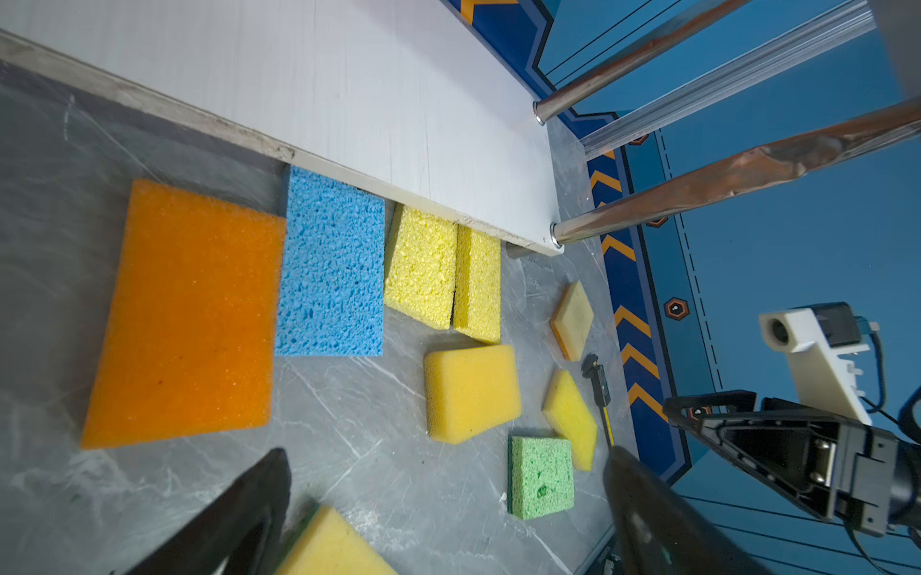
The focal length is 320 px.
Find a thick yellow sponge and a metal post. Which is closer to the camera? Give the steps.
Thick yellow sponge: at (471, 378), depth ≈ 29.8 cm
Metal post: at (778, 162), depth ≈ 26.3 cm
Compare the depths: 26.3 < 29.8
Closer: metal post
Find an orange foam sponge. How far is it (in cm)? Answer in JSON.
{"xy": [183, 374], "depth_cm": 15.4}
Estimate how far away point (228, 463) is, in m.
0.18
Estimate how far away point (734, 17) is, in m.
0.56
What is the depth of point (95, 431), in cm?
13.2
